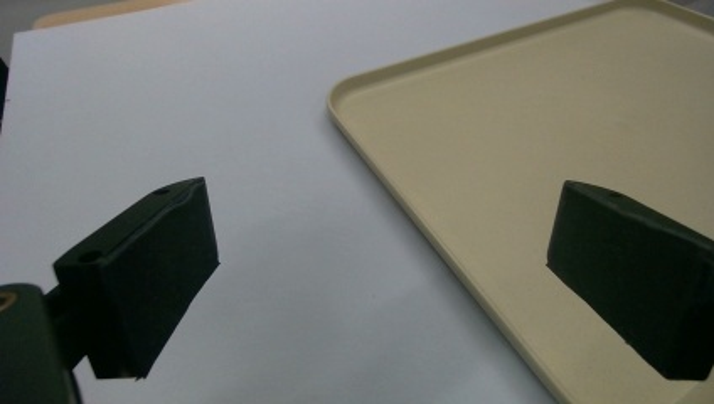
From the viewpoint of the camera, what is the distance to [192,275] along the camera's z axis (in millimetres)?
85

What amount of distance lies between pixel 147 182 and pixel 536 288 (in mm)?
234

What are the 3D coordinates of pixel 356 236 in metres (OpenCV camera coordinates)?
(-0.001, 0.019, 0.204)

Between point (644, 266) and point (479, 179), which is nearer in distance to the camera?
point (644, 266)

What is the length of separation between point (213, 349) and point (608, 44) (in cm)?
40.4

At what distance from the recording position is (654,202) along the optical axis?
0.712 ft

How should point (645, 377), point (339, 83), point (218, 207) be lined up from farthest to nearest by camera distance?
1. point (339, 83)
2. point (218, 207)
3. point (645, 377)

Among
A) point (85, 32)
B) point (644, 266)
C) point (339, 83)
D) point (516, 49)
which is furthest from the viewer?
point (85, 32)

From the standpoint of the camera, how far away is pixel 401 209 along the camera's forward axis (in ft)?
0.709

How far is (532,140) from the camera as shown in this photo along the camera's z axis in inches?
9.91

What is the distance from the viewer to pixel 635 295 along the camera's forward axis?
7.4 centimetres

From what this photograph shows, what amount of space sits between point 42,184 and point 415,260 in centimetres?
23.6

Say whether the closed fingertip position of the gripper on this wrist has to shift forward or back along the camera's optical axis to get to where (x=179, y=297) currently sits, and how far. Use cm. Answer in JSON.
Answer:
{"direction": "back", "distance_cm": 3.2}

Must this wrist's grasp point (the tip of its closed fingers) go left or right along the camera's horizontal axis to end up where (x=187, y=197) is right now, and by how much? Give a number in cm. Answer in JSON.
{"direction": "left", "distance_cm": 4.9}

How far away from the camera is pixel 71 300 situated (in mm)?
61

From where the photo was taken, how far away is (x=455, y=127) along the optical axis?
0.260 metres

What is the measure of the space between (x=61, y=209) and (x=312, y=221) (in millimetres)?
151

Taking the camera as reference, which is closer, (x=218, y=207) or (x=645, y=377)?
(x=645, y=377)

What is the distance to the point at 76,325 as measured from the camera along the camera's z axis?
61 millimetres

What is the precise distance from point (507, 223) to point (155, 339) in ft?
0.606

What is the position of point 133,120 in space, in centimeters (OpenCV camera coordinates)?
(-16.5, -6.1, 26.9)

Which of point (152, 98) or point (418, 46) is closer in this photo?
point (152, 98)

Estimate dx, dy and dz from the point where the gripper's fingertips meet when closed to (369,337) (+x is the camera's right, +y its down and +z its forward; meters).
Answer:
(-0.004, 0.060, 0.056)

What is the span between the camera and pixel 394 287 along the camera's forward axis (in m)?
0.184

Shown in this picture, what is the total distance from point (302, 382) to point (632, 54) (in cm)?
38.1

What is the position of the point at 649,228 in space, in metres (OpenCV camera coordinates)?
(0.057, 0.005, 0.071)

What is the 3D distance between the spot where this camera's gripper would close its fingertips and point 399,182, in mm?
116
